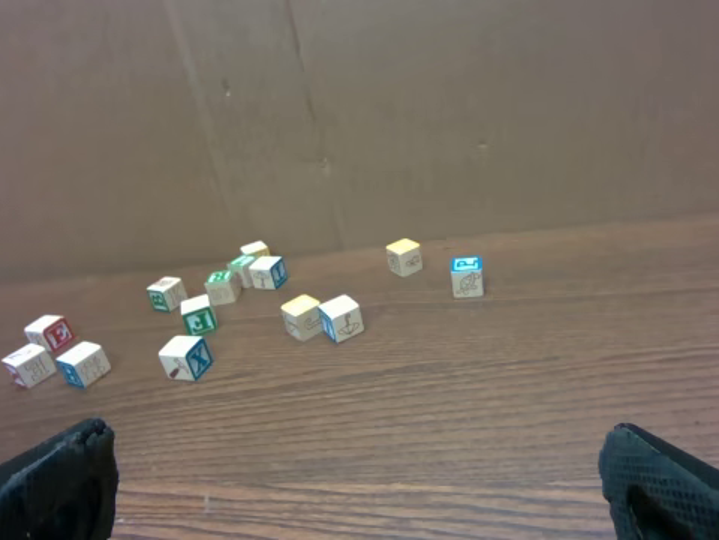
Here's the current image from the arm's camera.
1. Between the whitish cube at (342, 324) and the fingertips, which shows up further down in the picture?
the fingertips
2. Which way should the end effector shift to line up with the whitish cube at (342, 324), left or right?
left
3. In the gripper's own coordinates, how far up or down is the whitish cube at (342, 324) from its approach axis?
down: 6.5 in
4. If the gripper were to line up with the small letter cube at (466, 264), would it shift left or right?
right
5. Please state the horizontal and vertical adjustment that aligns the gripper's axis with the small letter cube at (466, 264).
right: 3.7 in; down: 5.0 in
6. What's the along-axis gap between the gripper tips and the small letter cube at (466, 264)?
around 14.5 in
